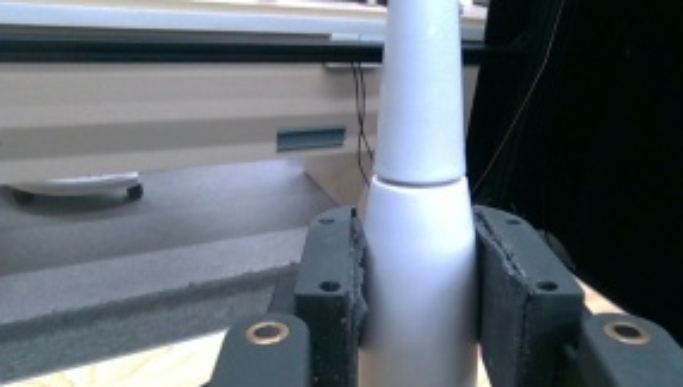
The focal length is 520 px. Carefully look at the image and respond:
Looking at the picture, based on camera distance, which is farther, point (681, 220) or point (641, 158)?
point (641, 158)

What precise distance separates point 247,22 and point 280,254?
0.67 meters

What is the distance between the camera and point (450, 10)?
0.297 ft

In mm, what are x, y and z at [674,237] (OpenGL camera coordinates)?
(705, -93, -1060)

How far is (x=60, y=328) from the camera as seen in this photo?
3.953ft

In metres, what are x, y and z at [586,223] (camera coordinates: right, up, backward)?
(0.619, -0.076, -1.282)

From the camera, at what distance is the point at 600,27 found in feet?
3.87

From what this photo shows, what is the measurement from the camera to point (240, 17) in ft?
3.92

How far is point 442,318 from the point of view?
9.1 cm

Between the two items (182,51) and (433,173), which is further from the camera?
(182,51)

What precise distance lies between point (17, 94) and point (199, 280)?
608mm

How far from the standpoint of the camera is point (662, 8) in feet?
3.43

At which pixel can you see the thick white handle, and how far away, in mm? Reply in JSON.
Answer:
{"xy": [421, 295], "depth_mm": 90}

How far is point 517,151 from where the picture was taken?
4.272 feet

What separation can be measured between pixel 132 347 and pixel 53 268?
39.7 centimetres

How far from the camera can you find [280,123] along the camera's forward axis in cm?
140.4

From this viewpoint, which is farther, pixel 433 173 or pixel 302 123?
pixel 302 123

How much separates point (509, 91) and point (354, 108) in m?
0.42
